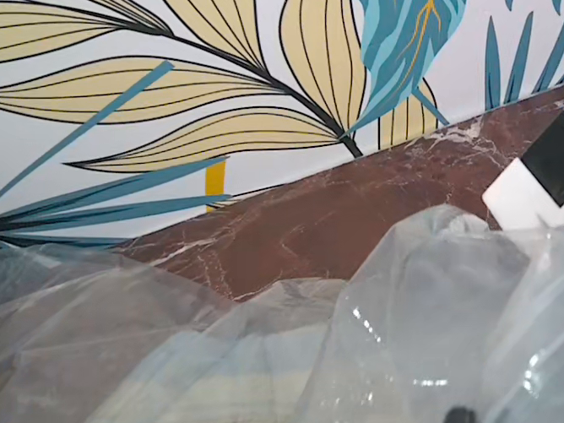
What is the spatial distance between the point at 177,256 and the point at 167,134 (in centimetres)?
11.2

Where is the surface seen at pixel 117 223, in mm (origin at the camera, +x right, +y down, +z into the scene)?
(-151, 5, 667)

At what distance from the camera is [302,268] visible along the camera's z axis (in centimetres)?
53.8

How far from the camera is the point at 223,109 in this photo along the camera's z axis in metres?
0.62

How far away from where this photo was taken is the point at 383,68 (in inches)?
24.28

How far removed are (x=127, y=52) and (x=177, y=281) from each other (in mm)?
198

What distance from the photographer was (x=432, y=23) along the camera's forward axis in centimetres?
59.7

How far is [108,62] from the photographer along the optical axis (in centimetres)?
58.0

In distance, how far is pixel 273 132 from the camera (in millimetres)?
640

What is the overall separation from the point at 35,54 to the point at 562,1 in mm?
537

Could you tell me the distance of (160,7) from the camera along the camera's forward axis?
559 millimetres

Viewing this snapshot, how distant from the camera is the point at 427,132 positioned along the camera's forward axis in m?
0.67

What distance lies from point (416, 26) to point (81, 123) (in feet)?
1.09

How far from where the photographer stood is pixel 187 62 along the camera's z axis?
58.9 cm

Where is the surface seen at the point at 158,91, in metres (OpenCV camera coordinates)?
(-0.109, -0.110, 0.600)

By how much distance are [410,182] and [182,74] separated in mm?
241

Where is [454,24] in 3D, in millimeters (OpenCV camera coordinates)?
(188, -194, 600)
